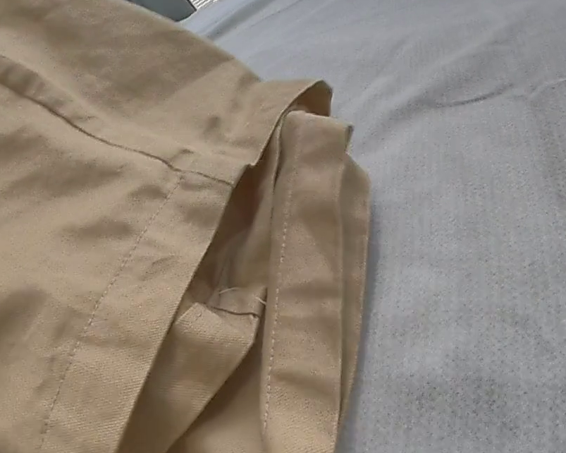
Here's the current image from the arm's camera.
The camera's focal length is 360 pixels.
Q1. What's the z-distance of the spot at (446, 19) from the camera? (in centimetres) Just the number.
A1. 20.6

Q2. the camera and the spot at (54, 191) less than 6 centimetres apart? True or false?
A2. False

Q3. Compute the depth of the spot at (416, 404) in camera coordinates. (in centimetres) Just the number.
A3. 8.1

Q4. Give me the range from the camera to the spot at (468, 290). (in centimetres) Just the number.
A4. 9.3

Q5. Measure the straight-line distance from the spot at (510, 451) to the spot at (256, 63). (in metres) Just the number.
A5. 0.338

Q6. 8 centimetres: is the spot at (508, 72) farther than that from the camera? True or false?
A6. True

